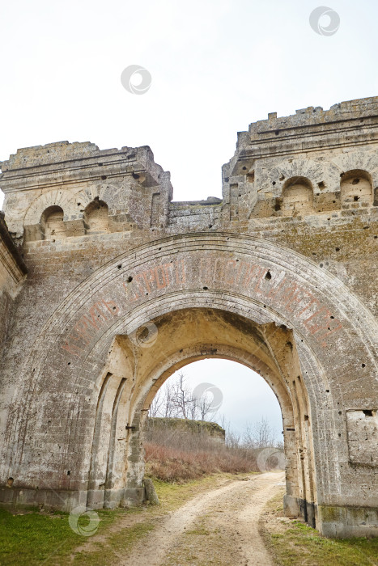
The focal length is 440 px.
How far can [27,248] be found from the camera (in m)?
8.54

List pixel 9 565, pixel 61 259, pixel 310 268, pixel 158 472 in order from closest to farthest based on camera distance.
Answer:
pixel 9 565 < pixel 310 268 < pixel 61 259 < pixel 158 472

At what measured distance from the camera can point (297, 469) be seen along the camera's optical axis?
23.9ft

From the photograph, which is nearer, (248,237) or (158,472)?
(248,237)

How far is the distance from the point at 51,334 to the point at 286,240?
4.31m

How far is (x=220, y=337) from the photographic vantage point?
327 inches

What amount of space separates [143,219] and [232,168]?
6.34 feet

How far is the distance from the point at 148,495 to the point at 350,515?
157 inches

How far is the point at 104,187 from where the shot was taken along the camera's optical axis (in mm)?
8547

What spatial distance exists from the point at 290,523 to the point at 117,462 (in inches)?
117

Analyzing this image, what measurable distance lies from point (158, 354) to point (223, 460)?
1070cm

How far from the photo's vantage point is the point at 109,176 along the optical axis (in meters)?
8.66

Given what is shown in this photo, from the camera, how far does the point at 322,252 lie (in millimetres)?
7078

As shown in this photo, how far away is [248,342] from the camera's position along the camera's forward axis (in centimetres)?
795

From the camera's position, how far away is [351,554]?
196 inches

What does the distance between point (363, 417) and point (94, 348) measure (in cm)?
424

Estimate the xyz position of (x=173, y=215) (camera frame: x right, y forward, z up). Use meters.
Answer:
(-0.29, 8.25, 1.26)

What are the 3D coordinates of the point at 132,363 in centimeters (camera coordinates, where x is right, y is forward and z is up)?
(-102, 794, -145)

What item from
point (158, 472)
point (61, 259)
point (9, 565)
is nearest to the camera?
point (9, 565)

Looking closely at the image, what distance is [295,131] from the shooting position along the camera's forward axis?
7.94m

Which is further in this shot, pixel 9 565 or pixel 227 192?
pixel 227 192

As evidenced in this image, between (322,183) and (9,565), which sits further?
(322,183)

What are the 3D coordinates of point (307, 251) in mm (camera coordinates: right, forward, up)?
(1913, 7152, 505)
